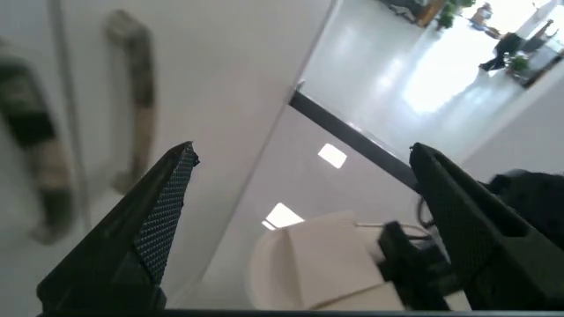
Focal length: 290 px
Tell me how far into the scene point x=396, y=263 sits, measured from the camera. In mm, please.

289

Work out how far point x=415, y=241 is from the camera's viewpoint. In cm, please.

30.2

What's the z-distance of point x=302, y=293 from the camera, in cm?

26.5

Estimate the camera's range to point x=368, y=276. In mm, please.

270

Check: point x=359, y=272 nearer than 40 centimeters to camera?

Yes

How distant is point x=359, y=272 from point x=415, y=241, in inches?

3.0

